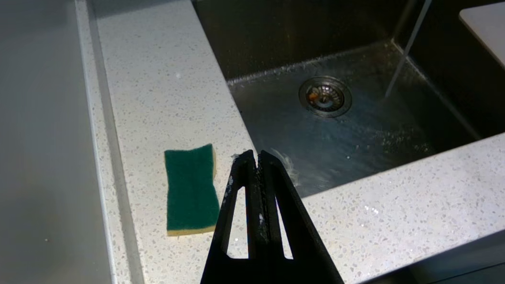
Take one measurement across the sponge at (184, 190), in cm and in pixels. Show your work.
True size ≈ 5.3 cm
Opposite edges: (167, 192), (214, 188)
Size in pixels = √((214 - 167)² + (192 - 188)²) = 47 px
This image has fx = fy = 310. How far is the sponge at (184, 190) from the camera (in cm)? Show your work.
Depth = focal length × true size / size in pixels = 310 × 5.3 / 47 = 35.0 cm
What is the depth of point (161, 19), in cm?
48.1
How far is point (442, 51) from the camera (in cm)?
67.2
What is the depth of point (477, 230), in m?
0.325
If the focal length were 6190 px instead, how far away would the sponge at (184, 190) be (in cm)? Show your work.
Depth = focal length × true size / size in pixels = 6190 × 5.3 / 47 = 698.0 cm
